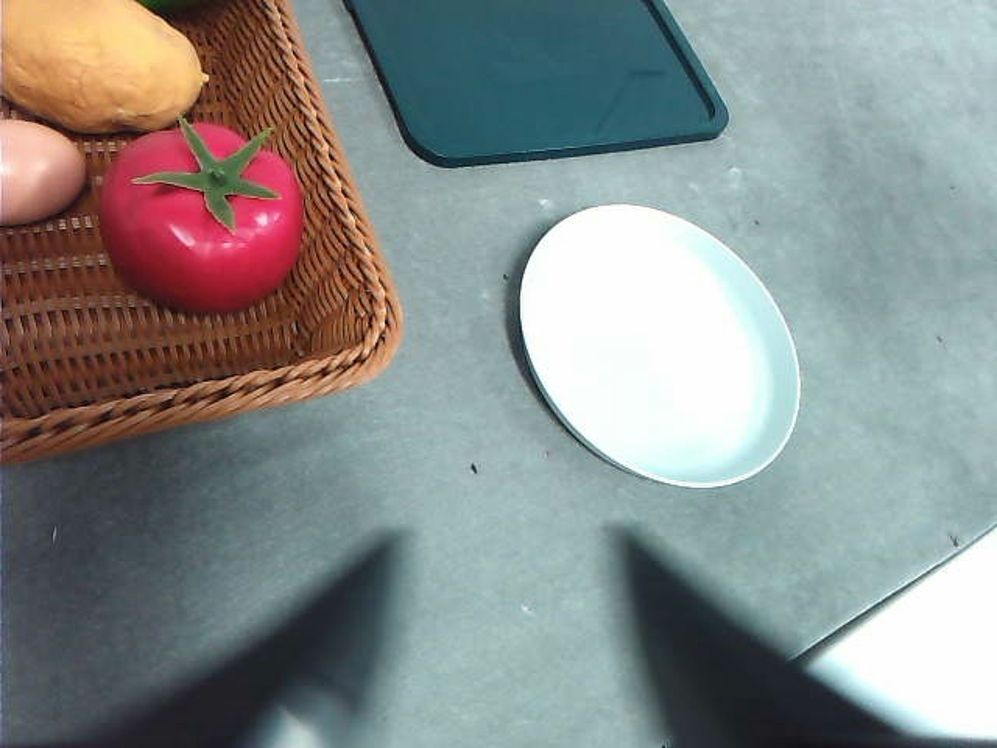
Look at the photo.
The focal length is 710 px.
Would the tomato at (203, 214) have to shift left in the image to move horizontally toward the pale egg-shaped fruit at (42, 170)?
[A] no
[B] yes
[B] yes
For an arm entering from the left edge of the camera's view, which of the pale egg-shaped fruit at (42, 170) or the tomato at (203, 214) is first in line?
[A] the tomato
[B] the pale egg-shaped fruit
[B] the pale egg-shaped fruit
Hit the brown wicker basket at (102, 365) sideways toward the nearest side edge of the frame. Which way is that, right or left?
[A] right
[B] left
[B] left
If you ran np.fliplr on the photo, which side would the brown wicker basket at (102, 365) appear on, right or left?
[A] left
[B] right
[B] right
